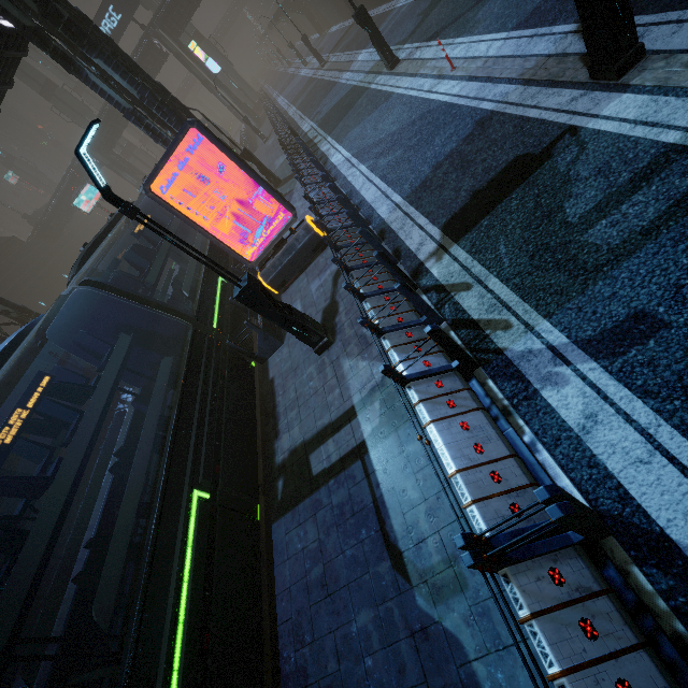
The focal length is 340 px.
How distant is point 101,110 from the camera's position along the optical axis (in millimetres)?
34375

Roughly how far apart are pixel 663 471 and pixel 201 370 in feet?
27.7

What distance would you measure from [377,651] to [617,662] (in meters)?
2.76

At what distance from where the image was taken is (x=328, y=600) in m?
5.13

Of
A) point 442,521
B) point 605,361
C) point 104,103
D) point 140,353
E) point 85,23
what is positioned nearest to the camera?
point 605,361

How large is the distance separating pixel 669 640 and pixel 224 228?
17740mm

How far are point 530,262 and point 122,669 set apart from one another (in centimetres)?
776

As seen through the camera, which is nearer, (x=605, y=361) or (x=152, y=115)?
(x=605, y=361)

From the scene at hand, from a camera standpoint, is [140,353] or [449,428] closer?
[449,428]

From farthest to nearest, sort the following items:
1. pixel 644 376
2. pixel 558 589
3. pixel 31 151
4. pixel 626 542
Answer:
pixel 31 151, pixel 644 376, pixel 626 542, pixel 558 589

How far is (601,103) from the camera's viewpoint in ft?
19.7

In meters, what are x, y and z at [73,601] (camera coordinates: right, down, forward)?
(-4.77, 4.55, 6.07)

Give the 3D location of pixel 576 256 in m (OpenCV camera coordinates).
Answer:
(3.37, -1.27, 4.98)

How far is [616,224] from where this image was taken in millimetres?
4801

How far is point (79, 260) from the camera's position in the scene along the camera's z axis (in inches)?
375

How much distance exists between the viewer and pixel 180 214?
983 cm

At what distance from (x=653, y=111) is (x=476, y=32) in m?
8.57

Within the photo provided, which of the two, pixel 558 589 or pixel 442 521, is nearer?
pixel 558 589

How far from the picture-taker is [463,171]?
7898mm

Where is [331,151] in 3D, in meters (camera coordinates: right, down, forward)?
(-0.57, -8.86, 15.79)

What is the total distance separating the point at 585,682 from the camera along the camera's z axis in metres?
2.59

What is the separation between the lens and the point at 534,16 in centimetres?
896

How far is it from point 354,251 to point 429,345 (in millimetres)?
3914
